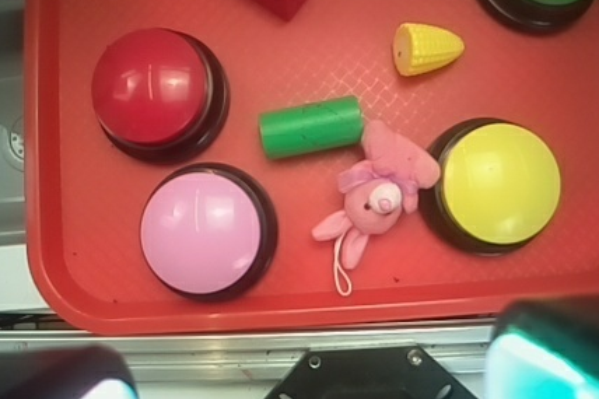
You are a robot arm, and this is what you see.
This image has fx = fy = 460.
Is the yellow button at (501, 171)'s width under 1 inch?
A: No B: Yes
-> A: No
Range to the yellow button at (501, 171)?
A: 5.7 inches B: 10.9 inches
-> B: 10.9 inches
